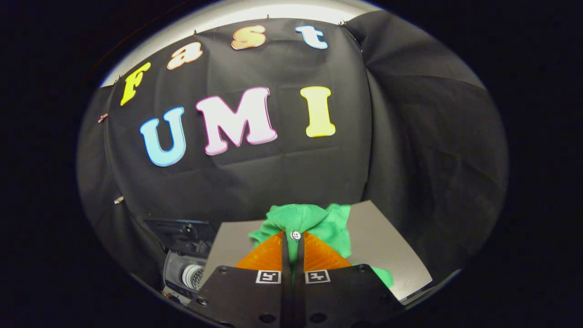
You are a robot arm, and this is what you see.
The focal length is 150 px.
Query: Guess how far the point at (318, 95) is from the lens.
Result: 66.3 cm
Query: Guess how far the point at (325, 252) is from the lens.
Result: 9.7 cm
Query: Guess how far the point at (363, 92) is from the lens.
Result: 70.1 cm
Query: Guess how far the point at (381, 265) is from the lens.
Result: 15.9 cm
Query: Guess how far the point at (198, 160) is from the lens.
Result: 62.2 cm
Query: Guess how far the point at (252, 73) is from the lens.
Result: 55.6 cm
